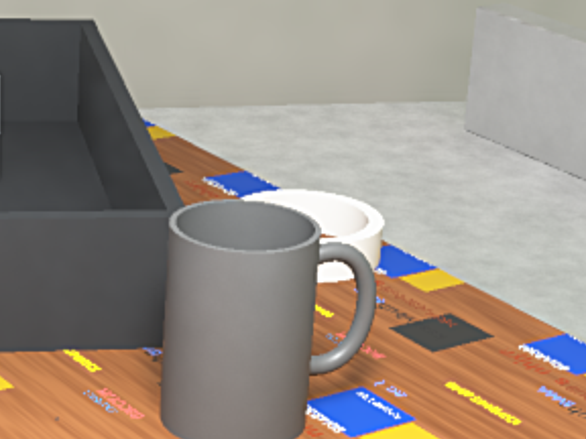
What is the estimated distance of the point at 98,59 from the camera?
129.8 centimetres

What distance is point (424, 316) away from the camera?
1122 millimetres

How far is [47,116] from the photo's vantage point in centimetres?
140.2

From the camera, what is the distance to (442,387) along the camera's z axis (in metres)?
1.033

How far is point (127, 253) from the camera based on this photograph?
1.030 m

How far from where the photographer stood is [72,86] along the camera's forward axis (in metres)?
1.398

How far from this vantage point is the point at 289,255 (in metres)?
0.919
